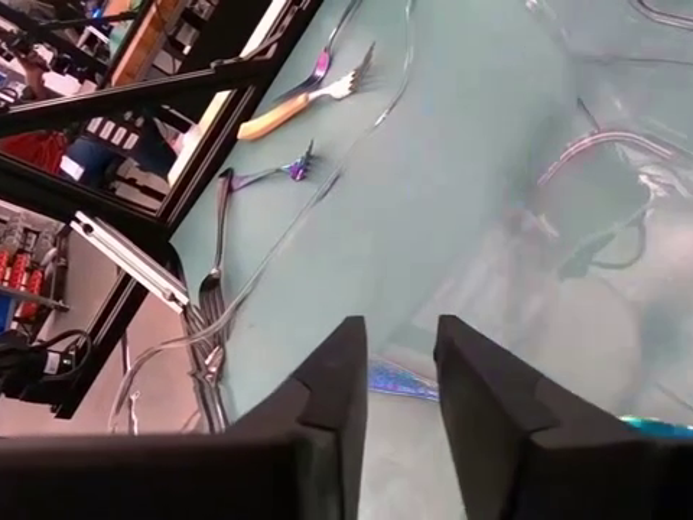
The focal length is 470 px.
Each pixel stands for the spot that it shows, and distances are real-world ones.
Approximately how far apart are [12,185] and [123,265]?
123mm

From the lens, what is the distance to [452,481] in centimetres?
19.9

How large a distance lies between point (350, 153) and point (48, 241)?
5109mm

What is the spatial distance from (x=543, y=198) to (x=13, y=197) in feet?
1.571

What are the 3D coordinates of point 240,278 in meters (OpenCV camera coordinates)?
(-0.089, 0.015, 0.409)

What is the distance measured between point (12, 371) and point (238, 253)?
351 millimetres

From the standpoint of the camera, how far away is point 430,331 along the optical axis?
23.7 centimetres

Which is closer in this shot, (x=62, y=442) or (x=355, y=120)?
(x=62, y=442)

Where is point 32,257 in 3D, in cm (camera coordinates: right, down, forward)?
(-279.1, -1.9, 432.0)

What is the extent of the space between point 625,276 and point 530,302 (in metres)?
0.039

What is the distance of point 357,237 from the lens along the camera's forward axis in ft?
1.017

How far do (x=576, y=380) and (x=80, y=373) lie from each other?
59.2cm

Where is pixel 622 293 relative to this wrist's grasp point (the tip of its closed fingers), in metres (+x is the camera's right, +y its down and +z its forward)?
(0.089, -0.005, 0.066)

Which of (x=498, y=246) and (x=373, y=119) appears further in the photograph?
(x=373, y=119)

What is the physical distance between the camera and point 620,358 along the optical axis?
0.168 metres

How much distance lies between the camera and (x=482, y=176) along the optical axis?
0.248m

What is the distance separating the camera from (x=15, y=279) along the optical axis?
3.977 meters

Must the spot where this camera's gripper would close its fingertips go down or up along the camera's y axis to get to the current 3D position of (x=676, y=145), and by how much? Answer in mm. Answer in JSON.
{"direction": "up", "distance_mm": 63}

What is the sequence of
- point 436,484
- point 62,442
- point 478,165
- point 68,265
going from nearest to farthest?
1. point 62,442
2. point 436,484
3. point 478,165
4. point 68,265

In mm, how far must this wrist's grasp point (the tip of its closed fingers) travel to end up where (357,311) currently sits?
175

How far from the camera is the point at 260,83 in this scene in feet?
1.646

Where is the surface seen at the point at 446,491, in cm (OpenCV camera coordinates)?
(4.2, 9.7, 19.9)

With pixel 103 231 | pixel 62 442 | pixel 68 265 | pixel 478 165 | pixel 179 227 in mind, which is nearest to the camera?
pixel 62 442

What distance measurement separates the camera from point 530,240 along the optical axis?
0.213 meters

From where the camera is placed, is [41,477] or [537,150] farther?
[537,150]

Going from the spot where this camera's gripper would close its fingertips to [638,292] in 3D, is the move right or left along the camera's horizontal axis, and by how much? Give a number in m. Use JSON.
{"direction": "right", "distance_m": 0.093}

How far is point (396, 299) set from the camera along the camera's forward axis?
264 millimetres
